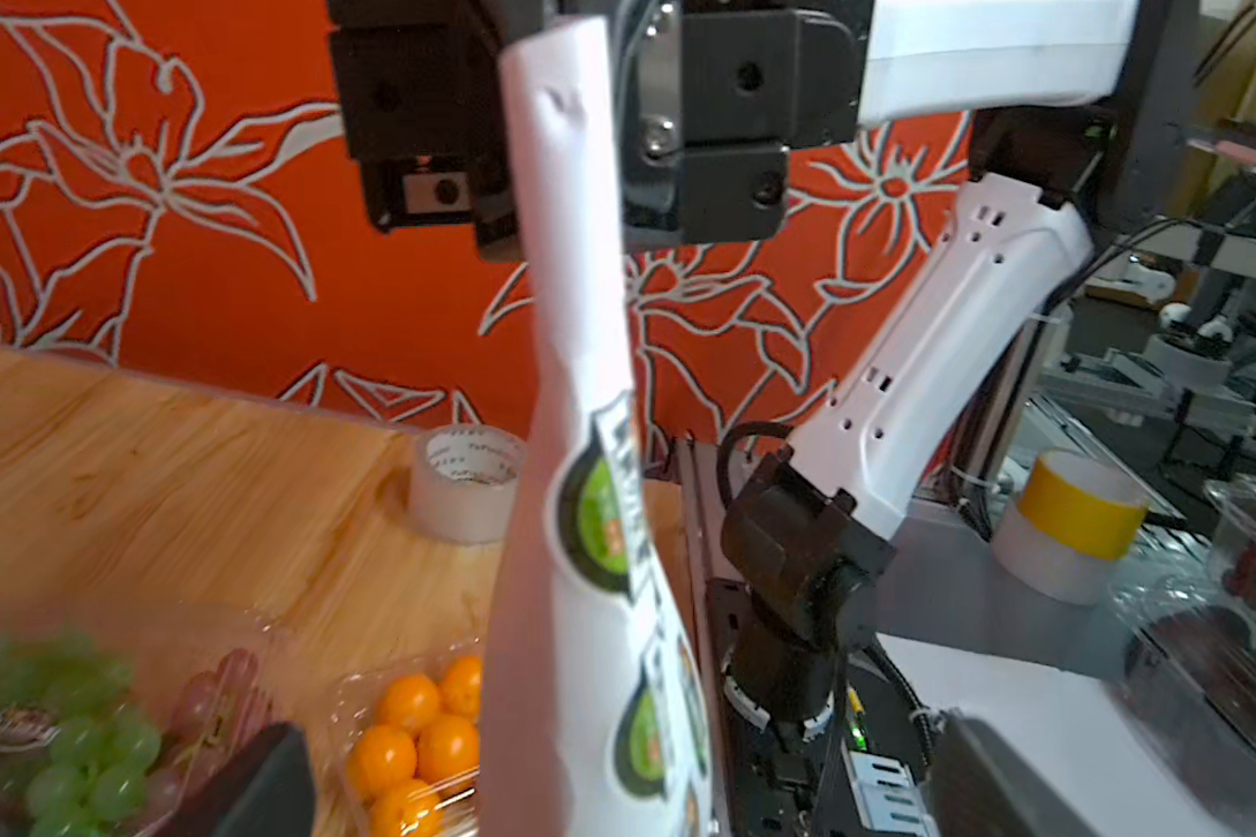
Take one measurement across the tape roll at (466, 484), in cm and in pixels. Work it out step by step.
Actual span ~ 9.8 cm
Edges: (449, 542), (475, 424)
Apparent span = sqrt((475 - 449)**2 + (542 - 424)**2) = 121 px
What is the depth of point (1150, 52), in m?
0.369
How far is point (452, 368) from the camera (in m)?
0.783
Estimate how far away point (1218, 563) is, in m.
0.554
